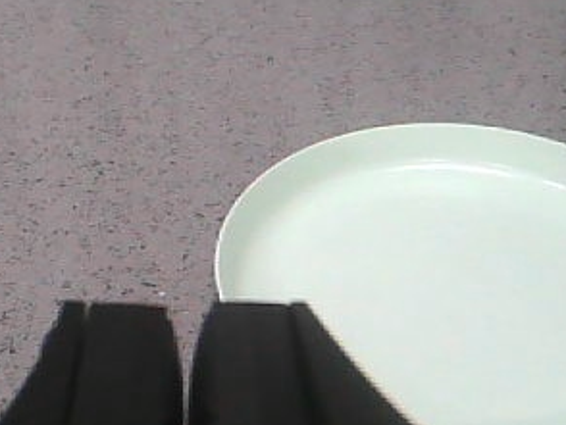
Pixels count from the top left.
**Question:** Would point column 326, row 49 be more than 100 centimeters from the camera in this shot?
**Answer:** no

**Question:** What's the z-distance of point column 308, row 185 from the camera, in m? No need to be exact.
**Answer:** 0.43 meters

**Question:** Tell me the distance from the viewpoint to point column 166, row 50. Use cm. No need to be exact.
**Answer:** 56 centimeters

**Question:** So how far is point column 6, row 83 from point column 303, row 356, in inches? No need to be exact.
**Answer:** 19 inches

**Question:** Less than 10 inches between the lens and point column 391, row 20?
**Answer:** no

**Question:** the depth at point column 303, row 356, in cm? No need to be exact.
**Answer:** 10 centimeters

